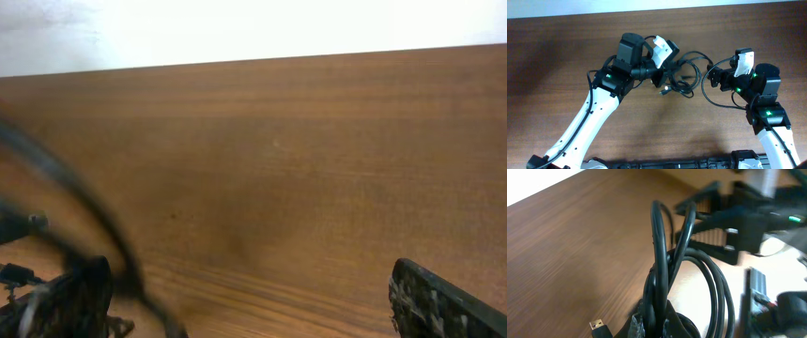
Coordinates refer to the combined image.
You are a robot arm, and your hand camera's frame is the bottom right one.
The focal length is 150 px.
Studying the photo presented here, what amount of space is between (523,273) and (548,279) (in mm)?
56

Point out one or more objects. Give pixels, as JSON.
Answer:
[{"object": "cables", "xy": [659, 253]}]

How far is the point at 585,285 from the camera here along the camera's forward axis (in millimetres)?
365

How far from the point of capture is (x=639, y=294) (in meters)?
0.389

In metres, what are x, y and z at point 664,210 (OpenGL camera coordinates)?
(0.028, 0.172, -0.607)

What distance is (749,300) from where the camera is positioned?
0.456 m

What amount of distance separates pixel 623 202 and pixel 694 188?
40.8cm

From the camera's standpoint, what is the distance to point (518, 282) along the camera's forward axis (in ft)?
1.079

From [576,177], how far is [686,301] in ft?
1.963

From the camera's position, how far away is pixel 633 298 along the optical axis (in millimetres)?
379

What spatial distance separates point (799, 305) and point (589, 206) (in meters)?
0.617

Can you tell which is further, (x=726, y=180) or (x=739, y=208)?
(x=726, y=180)

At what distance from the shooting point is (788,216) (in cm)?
16.7

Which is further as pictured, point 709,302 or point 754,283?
point 754,283

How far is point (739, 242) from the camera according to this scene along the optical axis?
15.7 cm

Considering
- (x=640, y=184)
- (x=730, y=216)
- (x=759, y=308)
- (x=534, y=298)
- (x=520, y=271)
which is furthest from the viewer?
(x=640, y=184)

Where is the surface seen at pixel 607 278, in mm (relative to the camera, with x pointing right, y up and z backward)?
(-128, -62, -390)

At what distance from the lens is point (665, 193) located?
2.229ft
